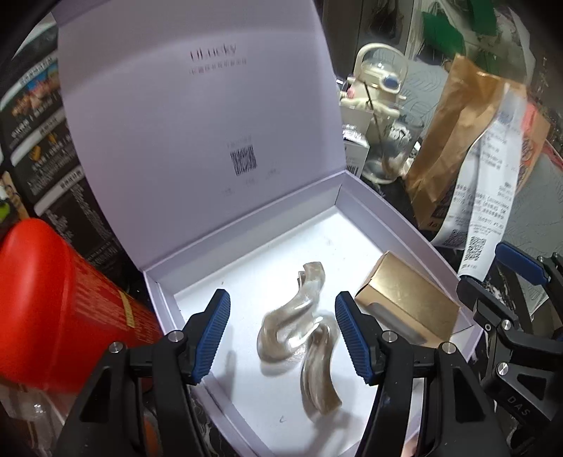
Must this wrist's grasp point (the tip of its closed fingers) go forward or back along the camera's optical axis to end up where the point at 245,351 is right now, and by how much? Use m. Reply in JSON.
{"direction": "forward", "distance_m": 0.033}

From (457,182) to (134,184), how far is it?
28.3 centimetres

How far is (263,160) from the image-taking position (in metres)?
0.163

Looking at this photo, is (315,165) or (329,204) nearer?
(315,165)

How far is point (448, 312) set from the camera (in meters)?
0.144

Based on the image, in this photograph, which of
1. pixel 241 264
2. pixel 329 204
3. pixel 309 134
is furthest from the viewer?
pixel 329 204

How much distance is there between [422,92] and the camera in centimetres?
42.4

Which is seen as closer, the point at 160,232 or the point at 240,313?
the point at 160,232

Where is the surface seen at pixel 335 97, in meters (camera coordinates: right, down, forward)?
(0.052, -0.133, 0.169)

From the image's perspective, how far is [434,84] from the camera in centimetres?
38.4

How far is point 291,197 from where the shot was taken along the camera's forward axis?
195 mm

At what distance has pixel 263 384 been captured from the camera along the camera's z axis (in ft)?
0.486

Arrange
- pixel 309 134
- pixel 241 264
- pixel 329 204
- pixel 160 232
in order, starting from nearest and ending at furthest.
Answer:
pixel 160 232 → pixel 309 134 → pixel 241 264 → pixel 329 204

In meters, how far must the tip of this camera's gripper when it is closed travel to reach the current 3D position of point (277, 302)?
0.064

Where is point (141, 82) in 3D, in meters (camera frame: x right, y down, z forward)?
(-0.089, -0.099, 0.088)

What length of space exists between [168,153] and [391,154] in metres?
0.299

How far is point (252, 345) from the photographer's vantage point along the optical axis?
0.167 m

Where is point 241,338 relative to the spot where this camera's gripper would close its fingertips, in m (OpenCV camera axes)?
(-0.033, 0.052, 0.039)

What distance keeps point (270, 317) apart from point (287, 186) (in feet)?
0.362

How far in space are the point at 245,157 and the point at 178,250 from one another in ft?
0.291

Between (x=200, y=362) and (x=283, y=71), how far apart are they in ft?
0.637

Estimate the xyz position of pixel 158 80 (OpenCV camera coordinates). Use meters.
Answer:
(-0.078, -0.101, 0.094)

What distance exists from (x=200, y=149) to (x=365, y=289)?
0.555 ft

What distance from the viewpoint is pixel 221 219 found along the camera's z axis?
0.546 ft

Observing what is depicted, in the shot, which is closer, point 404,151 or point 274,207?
point 274,207

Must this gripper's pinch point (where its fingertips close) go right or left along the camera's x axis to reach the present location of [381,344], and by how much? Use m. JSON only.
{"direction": "right", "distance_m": 0.040}

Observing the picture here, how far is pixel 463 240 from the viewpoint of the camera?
19.5cm
